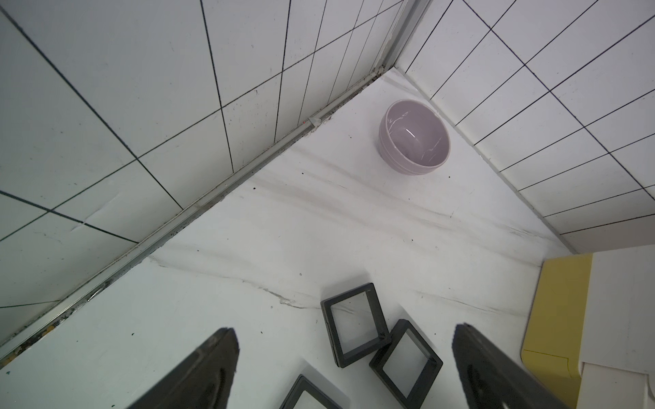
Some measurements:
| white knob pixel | Not found |
| farther one between the point at (202, 41) and the point at (136, 38) | The point at (202, 41) |
| the point at (154, 235) depth value | 27 cm |
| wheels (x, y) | Not in the image |
| black boxes (x, y) | (405, 363) |
